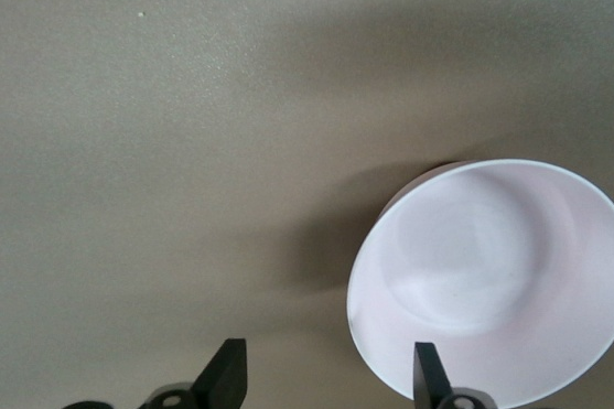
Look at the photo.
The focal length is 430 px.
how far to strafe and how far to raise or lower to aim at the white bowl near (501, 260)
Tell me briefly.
Slide 8.2 centimeters right and 3.5 centimeters up.
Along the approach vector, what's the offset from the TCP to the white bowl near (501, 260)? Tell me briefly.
Still 5.0 centimeters.
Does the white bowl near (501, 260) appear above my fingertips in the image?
Yes.
